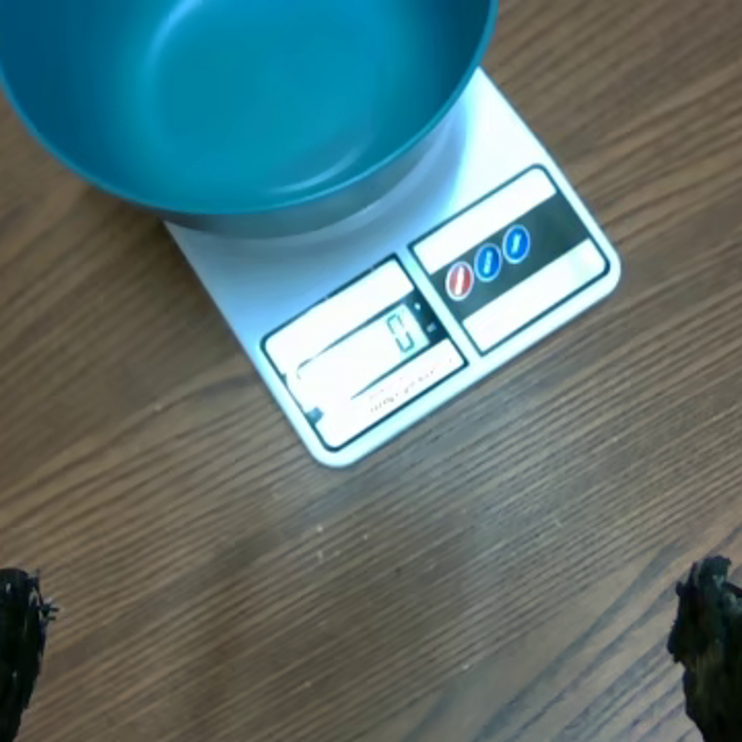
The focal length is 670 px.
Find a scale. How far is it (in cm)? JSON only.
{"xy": [388, 306], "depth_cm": 27.6}
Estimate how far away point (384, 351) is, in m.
0.274
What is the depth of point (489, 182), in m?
0.282
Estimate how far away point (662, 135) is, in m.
0.306
